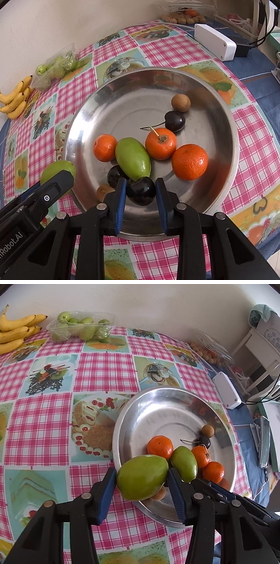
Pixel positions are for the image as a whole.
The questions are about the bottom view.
<question>the green fruit seen at (x=142, y=477) further than 6 cm from cam
Write 1 for yes and 0 for no.</question>
<answer>1</answer>
<question>What's the spatial distance between the spot at (x=115, y=363) and the green fruit seen at (x=142, y=477)?</question>
<answer>24.3 cm.</answer>
<question>Estimate how far from the lens the dish seen at (x=129, y=413) is.</question>
<answer>18.2 cm.</answer>
<question>how far away is the spot at (x=115, y=363) from the camera in this shot</question>
<answer>26.0 cm.</answer>
<question>If you stretched a string from the spot at (x=74, y=349) straight to the dish seen at (x=129, y=413), how long would it be?</question>
<answer>22.9 cm.</answer>
<question>What's the distance to the spot at (x=193, y=366) from the camera position?</question>
<answer>35.2 cm.</answer>
